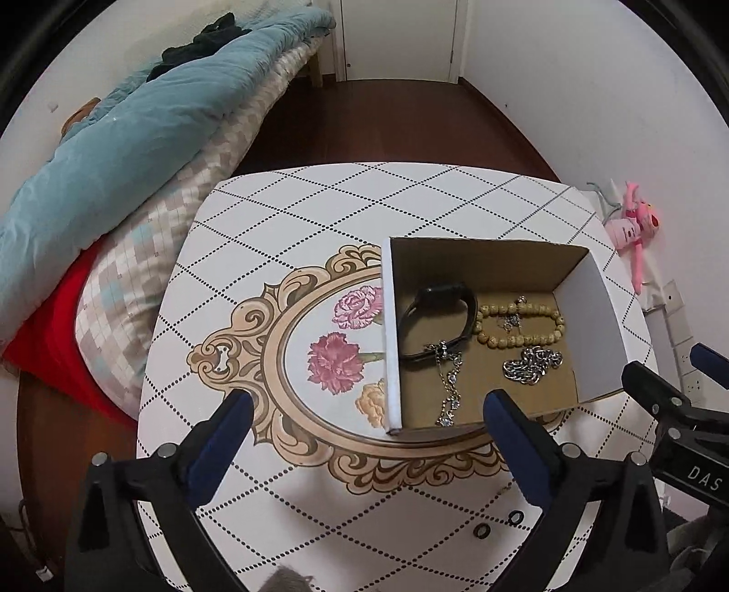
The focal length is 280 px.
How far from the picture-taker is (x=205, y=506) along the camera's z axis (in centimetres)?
15.6

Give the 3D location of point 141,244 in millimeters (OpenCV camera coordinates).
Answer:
(-283, -82, 259)

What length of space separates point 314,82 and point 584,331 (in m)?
2.162

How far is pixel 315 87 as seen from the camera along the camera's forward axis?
152.7cm

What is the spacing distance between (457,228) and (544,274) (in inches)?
4.09

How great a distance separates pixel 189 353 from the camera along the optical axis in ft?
0.706

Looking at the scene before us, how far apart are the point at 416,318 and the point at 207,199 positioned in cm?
30.7

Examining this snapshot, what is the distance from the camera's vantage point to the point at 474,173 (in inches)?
12.48

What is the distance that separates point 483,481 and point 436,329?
0.128m

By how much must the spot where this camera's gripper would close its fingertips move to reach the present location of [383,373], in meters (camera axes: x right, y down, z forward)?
(0.013, 0.014, 0.078)

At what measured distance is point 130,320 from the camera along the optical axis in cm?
23.4

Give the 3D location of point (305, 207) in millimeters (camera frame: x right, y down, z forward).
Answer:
(-68, -113, 290)

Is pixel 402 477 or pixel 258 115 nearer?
pixel 402 477

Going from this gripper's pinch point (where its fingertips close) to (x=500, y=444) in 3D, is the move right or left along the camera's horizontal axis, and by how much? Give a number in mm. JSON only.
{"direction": "right", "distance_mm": 50}

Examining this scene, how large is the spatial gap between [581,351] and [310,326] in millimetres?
237

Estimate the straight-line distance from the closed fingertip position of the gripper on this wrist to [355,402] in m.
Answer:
0.076

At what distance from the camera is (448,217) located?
0.279 m

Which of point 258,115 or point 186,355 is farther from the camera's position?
point 258,115

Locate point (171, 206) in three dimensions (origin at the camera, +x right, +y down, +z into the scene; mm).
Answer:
(-273, -144, 300)

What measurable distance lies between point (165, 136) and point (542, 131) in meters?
1.380

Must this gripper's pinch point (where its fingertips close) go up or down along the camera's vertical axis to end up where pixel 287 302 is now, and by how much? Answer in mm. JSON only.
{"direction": "up", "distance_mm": 41}

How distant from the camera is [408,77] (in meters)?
1.555

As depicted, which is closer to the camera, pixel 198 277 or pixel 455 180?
pixel 198 277

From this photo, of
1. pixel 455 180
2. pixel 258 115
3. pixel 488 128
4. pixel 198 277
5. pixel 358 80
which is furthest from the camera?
pixel 358 80

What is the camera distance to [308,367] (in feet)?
0.692

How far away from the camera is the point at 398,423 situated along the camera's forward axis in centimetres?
12.5

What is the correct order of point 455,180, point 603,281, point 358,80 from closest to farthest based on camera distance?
point 603,281 < point 455,180 < point 358,80
